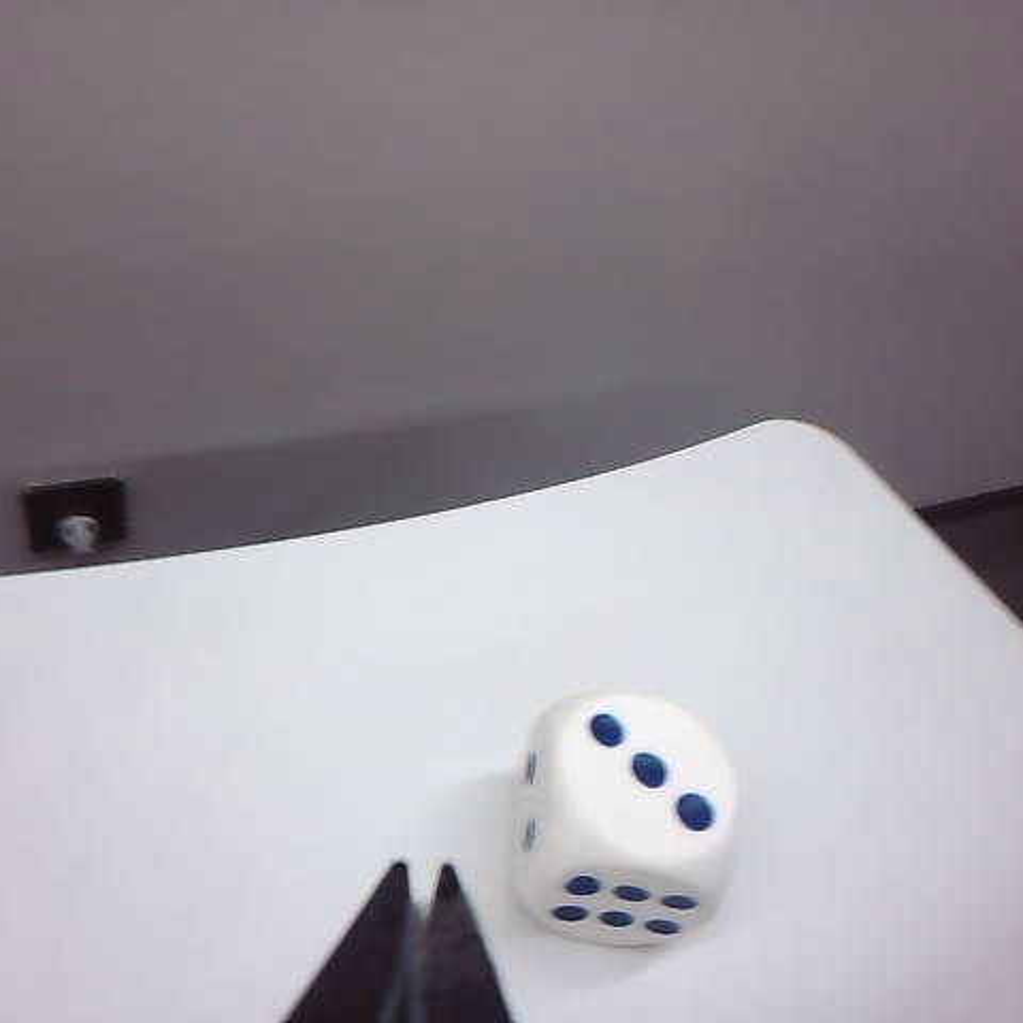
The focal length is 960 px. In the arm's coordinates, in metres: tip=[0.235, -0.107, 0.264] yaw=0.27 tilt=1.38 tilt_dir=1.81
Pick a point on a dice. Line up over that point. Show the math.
Dice: at (625, 808)
Where the gripper would land: below the image
Gap right in the image ≈ 0.097 m
Gap up in the image ≈ 0.173 m
Image right, in the arm's axes = (cos(yaw), sin(yaw)) = (cos(0.27), sin(0.27)) = (0.964, 0.267)
Image up, in the arm's axes = (-sin(yaw), cos(yaw)) = (-0.267, 0.964)
Move = gap right × image right + gap up × image up = 0.097 × (0.964, 0.267) + 0.173 × (-0.267, 0.964) = (0.047, 0.193) m
New position = tip + move = (0.235, -0.107) + (0.047, 0.193) = (0.282, 0.086) m
Length of the move = √(0.047² + 0.193²) = 0.199 m
Already lined up (within 0.02 m)? 0.199 ≥ 0.02, so no
